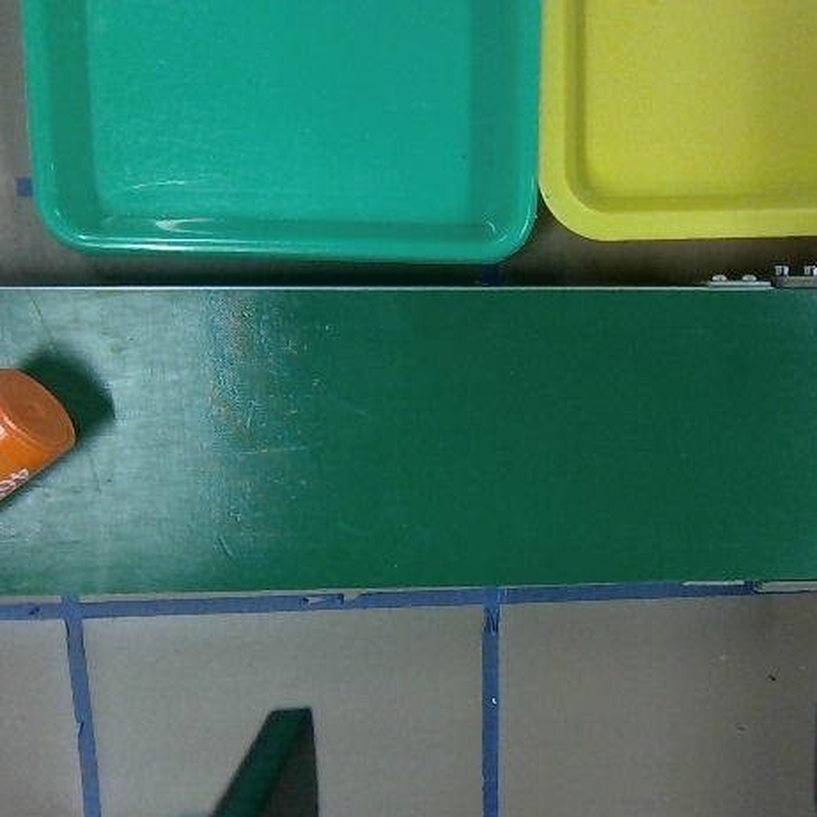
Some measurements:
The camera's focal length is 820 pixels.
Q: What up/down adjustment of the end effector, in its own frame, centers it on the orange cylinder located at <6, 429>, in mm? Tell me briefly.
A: Estimate: 33 millimetres up.
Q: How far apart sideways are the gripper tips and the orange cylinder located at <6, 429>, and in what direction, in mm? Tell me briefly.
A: 229 millimetres left, roughly.
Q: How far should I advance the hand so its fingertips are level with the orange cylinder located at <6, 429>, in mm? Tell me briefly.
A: Roughly 204 millimetres.
